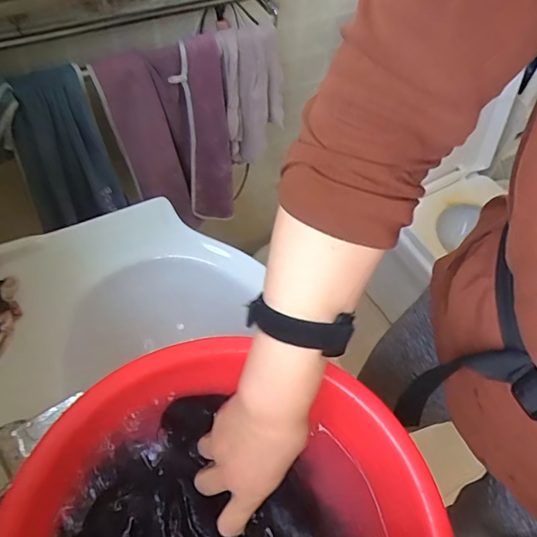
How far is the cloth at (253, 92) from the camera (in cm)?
83.7
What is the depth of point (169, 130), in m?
0.806
